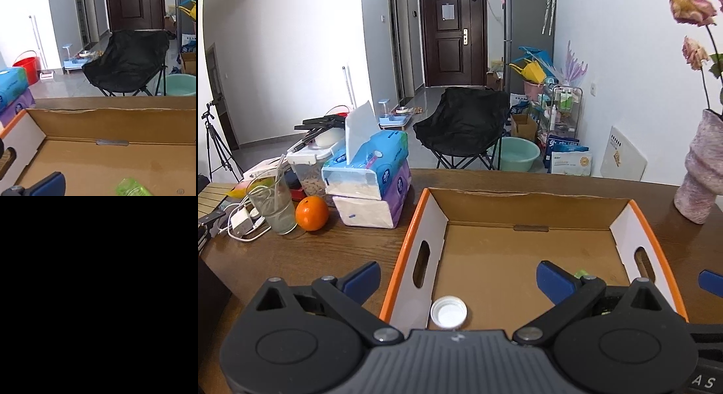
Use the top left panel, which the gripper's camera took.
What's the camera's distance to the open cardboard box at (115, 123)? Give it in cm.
about 37.3 cm
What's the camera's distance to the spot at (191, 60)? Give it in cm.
about 214.6 cm
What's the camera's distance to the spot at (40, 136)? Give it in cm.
about 42.3 cm
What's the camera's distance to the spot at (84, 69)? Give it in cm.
about 155.5 cm
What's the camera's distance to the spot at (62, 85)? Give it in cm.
about 265.8 cm
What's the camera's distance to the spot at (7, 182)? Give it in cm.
about 32.6 cm
